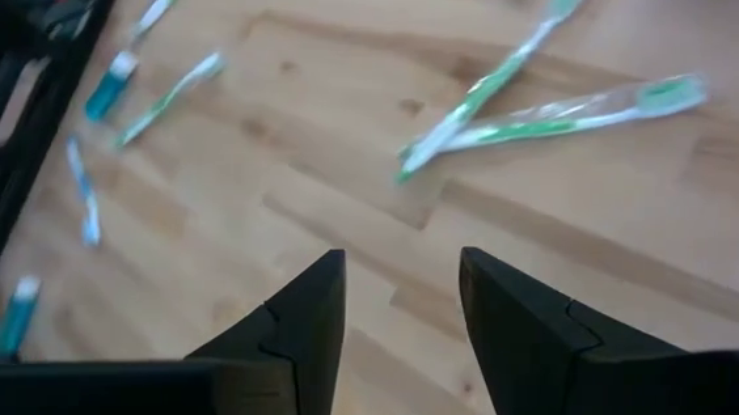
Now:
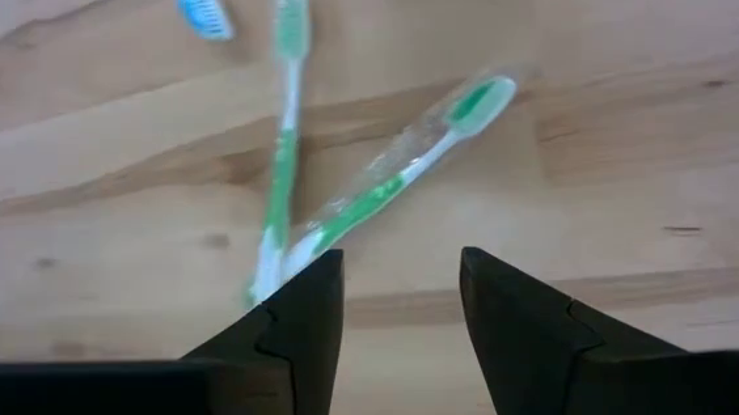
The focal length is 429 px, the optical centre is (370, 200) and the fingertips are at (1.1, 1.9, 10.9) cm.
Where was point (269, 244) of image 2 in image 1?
[447, 124]
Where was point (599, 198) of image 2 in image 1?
[717, 211]
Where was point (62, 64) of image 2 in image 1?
out of view
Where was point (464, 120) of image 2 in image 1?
[651, 102]
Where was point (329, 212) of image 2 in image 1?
[505, 121]
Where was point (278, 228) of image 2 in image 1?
[462, 116]
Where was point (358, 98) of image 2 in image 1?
[579, 62]
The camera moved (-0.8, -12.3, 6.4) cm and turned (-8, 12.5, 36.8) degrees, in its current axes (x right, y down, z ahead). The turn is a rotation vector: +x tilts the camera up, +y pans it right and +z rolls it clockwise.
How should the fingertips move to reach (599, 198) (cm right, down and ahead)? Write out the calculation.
Match in image 1: (717, 211)
Lens distortion: small
With the camera's turn undone = (717, 211) rotated by (8, -12.5, -36.8) degrees = (526, -7)
Parallax in y = -7 - 198 = -205 px
Pixels from centre = -7 - 200 = -207 px
Depth = (focal length · move down - pixels from centre · move ahead) / parallax = (429 · (-12.3) - (-207) · 6.4) / (-205) = (-5276.7 - (-1324.8)) / (-205) = -3951.9 / (-205) = 19.3 cm
Right of the camera = (x - centre x) · depth / focal length = (599 - 370) · 19.3 / 429 = 10.3 cm
Down from the camera = (y - centre y) · depth / focal length = (198 - 200) · 19.3 / 429 = -0.1 cm
Offset = (right, down, depth) - fingertips = (10.3, -0.1, 19.3) - (1.1, 1.9, 10.9) = (9.2, -2.0, 8.4) cm
If I closed now, would that point be between the fingertips? no
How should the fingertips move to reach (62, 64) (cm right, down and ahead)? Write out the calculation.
Match in image 1: out of view, so can't triangulate
Depth ≈ 25.7 cm
Right of the camera ≈ -18.7 cm
Down from the camera ≈ -8.2 cm
Offset = (right, down, depth) - fingertips = (-18.7, -8.2, 25.7) - (1.1, 1.9, 10.9) = (-19.8, -10.1, 14.8) cm
If I closed now, would that point be between the fingertips? no
